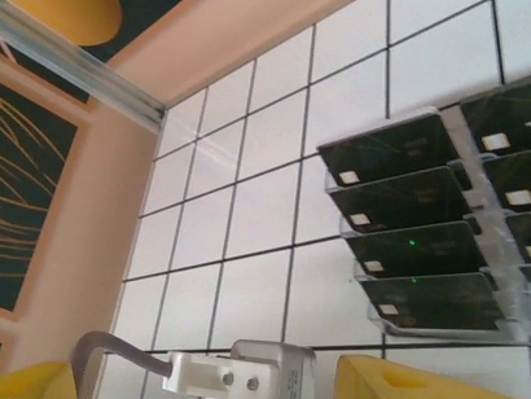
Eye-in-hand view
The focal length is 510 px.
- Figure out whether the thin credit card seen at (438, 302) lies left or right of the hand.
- right
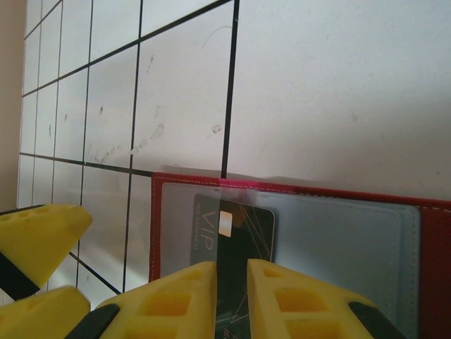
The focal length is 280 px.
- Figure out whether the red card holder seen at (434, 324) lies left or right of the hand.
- right
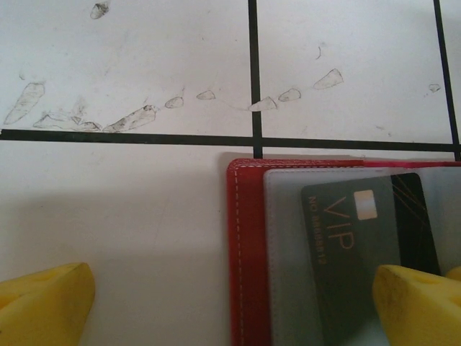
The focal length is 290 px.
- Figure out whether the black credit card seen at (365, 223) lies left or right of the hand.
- right
